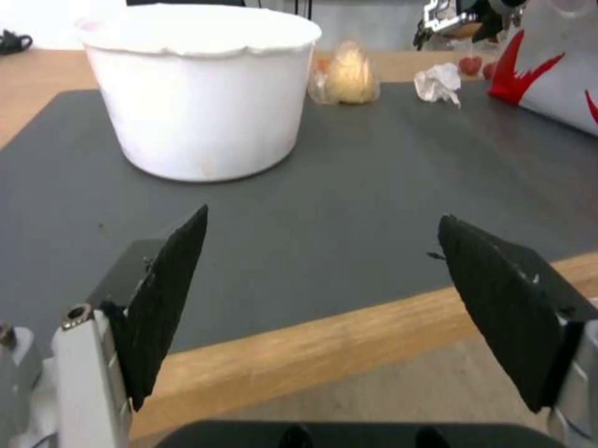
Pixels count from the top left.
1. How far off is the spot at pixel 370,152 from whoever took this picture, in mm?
Approximately 345 millimetres.
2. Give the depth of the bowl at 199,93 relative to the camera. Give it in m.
Around 0.23 metres.
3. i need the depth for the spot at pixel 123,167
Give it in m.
About 0.29 metres.
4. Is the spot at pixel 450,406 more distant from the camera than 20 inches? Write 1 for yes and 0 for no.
1
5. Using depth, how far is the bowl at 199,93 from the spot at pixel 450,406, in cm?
Somewhere around 111 centimetres.
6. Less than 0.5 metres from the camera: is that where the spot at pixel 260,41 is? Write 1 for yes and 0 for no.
1
